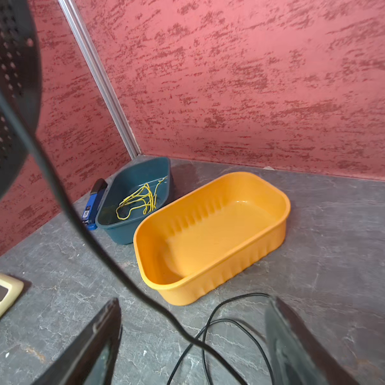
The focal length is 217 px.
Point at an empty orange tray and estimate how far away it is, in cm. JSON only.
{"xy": [235, 266], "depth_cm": 31.1}
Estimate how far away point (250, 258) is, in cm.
31.5
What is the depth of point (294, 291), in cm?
28.6
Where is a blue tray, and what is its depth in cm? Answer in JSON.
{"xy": [115, 230], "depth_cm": 42.5}
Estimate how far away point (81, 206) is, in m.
0.670
